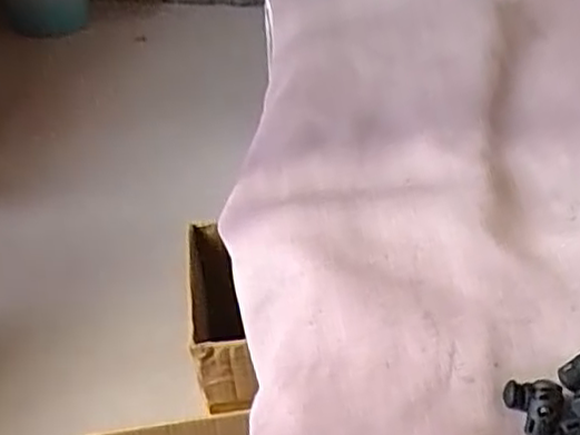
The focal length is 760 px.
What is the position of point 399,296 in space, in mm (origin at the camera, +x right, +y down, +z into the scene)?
(55, 40, 378)

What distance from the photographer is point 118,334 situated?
1.05 meters

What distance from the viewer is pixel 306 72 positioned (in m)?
0.57

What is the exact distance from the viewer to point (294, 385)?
14.28 inches

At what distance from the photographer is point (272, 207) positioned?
1.516 ft

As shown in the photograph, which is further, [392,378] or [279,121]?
[279,121]

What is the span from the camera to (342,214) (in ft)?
1.44

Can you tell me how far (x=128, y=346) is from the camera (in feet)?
3.41

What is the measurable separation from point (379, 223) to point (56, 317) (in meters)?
0.80

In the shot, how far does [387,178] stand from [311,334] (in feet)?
0.41

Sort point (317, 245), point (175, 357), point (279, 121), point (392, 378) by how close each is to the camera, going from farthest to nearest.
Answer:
point (175, 357)
point (279, 121)
point (317, 245)
point (392, 378)

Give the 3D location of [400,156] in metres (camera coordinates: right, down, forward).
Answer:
(0.069, -0.038, 0.474)

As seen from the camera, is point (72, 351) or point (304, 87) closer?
point (304, 87)

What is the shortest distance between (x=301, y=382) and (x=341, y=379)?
0.02 meters

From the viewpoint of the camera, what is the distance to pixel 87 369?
1.03 meters

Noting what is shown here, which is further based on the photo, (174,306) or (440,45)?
(174,306)

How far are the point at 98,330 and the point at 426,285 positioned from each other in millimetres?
766

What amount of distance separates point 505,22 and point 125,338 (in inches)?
26.59

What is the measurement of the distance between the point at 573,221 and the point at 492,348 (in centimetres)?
13.0

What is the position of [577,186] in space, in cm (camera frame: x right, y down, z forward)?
(18.3, -2.0, 47.3)

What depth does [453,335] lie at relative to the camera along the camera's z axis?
0.36 meters

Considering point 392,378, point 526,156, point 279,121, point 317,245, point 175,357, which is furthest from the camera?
point 175,357

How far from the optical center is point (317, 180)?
1.536ft
